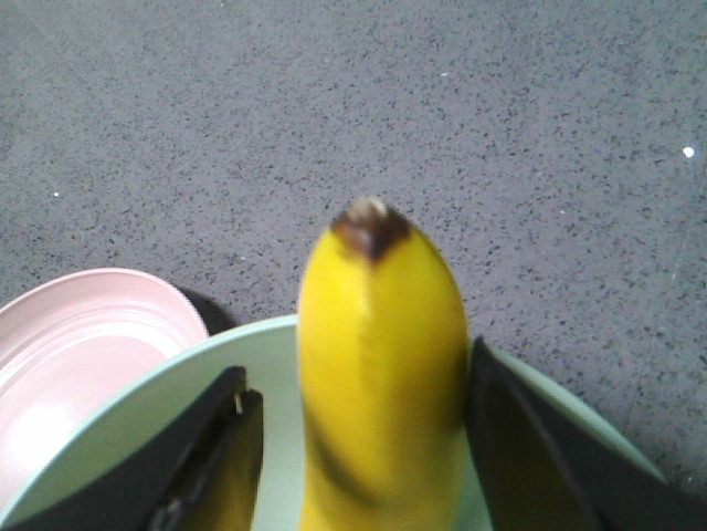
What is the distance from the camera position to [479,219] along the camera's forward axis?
289 millimetres

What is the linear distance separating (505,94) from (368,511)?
10.96 inches

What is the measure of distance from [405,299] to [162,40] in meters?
0.482

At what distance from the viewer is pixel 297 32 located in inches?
17.51

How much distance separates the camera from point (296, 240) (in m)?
0.318

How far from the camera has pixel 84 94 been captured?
48.9 cm

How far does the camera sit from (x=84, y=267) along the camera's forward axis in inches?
14.11

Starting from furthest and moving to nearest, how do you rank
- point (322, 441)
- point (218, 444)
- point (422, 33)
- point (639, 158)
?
point (422, 33) → point (639, 158) → point (322, 441) → point (218, 444)

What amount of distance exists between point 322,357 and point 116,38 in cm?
53.2

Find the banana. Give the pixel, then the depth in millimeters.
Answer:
(381, 366), 107 millimeters

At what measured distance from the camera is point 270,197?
0.345 meters

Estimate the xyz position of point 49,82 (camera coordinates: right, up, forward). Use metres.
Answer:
(-0.286, 0.161, 0.521)

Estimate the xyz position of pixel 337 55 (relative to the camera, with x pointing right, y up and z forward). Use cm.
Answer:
(-1.0, 14.8, 41.1)

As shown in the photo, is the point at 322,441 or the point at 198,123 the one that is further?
the point at 198,123

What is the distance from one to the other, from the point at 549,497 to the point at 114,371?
0.271 meters

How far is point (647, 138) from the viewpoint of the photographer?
0.286 metres

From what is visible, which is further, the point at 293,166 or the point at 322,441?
the point at 293,166

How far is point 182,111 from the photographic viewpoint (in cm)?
42.9
